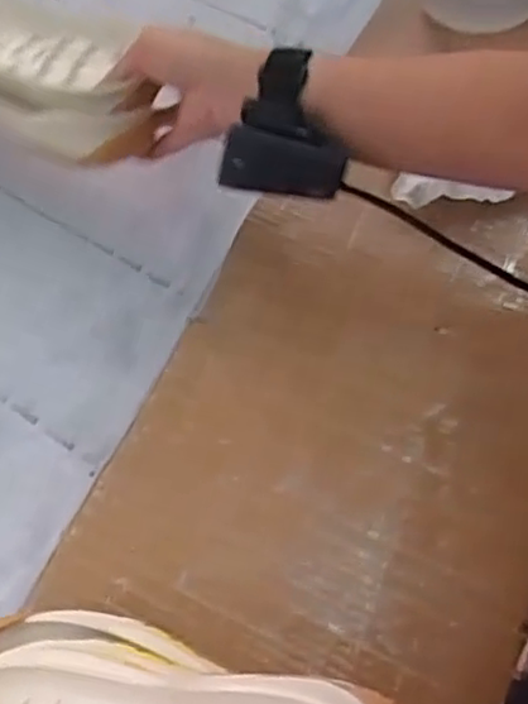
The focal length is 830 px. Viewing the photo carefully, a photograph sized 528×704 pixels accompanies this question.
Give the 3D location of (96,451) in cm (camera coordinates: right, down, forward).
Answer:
(-11.0, 6.5, 54.2)

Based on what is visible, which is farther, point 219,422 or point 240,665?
point 219,422

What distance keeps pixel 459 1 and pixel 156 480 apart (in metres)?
0.41

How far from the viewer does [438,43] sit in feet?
2.18

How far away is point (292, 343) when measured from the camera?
53.5 centimetres

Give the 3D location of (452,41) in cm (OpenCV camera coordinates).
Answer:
(14.9, -24.5, 66.0)

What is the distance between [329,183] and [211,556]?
224 millimetres

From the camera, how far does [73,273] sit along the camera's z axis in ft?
1.97

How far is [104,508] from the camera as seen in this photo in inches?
19.30

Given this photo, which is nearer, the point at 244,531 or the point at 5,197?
the point at 244,531

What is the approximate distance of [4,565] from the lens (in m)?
0.51

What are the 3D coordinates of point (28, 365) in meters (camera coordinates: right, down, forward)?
(-0.163, 0.010, 0.568)

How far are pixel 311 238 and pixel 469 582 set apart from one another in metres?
0.24

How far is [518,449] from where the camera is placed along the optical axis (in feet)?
1.64

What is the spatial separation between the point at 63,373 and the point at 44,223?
13.0 centimetres

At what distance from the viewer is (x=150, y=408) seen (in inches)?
20.28

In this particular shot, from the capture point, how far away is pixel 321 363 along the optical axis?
1.728 ft

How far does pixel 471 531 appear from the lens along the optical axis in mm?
478

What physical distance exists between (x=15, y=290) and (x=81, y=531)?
0.668 feet

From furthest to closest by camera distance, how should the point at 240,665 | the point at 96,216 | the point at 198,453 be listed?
the point at 96,216 > the point at 198,453 > the point at 240,665

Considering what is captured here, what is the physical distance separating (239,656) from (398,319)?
0.23 m

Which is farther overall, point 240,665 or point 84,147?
point 84,147

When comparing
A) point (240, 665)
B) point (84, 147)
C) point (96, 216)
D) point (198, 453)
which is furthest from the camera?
point (96, 216)
